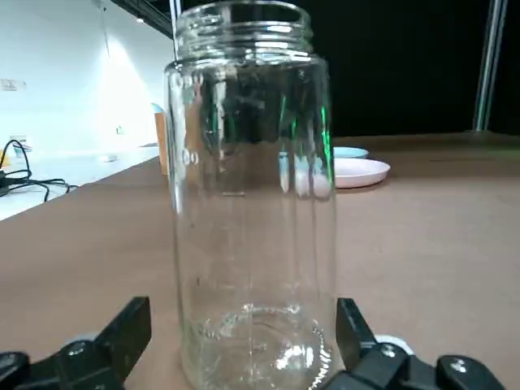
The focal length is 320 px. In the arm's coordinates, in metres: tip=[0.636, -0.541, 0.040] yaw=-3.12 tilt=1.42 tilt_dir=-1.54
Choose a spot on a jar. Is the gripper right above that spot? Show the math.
Jar: at (252, 170)
Where the gripper would land: (250, 365)
Gap right in the picture ≈ 0.009 m
Gap up in the picture ≈ -0.012 m, after correcting for the viewing angle (in raw pixels, the point is above the landing spot)
Picture right, in the arm's axes = (cos(yaw), sin(yaw)) = (cos(-3.12), sin(-3.12)) = (-1.000, -0.022)
Picture up, in the arm's axes = (-sin(yaw), cos(yaw)) = (0.022, -1.000)
Move = gap right × picture right + gap up × picture up = 0.009 × (-1.000, -0.022) + (-0.012) × (0.022, -1.000) = (-0.009, 0.012) m
New position = tip + move = (0.636, -0.541) + (-0.009, 0.012) = (0.627, -0.529) m
Length of the move = √((-0.009)² + 0.012²) = 0.015 m
Lined up (within 0.02 m)? 0.015 < 0.02, so yes
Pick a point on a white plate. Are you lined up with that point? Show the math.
White plate: at (370, 175)
Where the gripper would land: (250, 365)
Gap right in the picture ≈ 0.174 m
Gap up in the picture ≈ 0.357 m
Picture right, in the arm's axes = (cos(yaw), sin(yaw)) = (cos(-3.12), sin(-3.12)) = (-1.000, -0.022)
Picture up, in the arm's axes = (-sin(yaw), cos(yaw)) = (0.022, -1.000)
Move = gap right × picture right + gap up × picture up = 0.174 × (-1.000, -0.022) + 0.357 × (0.022, -1.000) = (-0.166, -0.361) m
New position = tip + move = (0.636, -0.541) + (-0.166, -0.361) = (0.470, -0.902) m
Length of the move = √((-0.166)² + (-0.361)²) = 0.397 m
Lined up (within 0.02 m)? 0.397 ≥ 0.02, so no
